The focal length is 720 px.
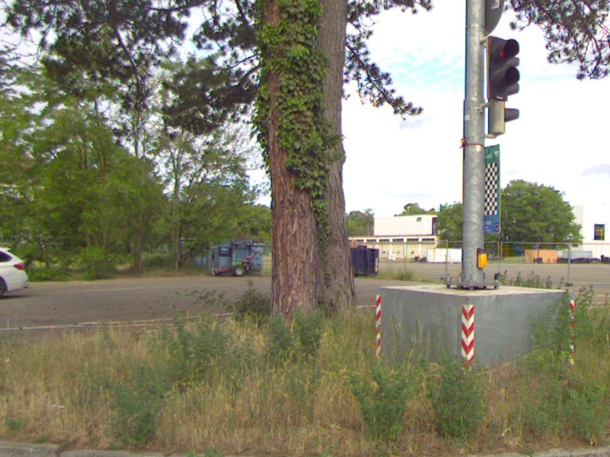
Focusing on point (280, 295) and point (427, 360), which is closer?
point (427, 360)

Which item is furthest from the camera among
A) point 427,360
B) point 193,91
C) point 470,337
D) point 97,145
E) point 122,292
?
point 97,145

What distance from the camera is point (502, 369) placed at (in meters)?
6.32

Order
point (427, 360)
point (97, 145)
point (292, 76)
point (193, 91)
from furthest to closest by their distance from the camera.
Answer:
1. point (97, 145)
2. point (193, 91)
3. point (292, 76)
4. point (427, 360)

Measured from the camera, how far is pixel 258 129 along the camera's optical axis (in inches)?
385

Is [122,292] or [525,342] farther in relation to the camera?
[122,292]

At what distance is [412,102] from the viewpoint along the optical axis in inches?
662

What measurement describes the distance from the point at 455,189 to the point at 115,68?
397 inches

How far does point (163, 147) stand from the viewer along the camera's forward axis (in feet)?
119

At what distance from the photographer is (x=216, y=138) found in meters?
32.4

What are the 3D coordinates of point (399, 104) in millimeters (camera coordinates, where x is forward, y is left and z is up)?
(16833, -2230, 2803)

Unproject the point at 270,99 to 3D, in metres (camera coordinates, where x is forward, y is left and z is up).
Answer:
(9.47, 0.45, 1.63)

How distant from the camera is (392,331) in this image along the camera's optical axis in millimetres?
6626

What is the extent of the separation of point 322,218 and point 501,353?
469 centimetres

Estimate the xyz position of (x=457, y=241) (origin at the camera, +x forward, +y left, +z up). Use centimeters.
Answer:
(716, -154, -12)

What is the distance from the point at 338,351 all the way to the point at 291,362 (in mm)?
810

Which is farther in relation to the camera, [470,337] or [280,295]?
[280,295]

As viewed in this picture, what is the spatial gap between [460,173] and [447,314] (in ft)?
4.73

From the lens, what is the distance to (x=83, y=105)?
27.1 m

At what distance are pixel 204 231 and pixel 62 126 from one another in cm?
771

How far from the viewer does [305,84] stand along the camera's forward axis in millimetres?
9465

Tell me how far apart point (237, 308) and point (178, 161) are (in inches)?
897

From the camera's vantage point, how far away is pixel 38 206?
90.8 ft
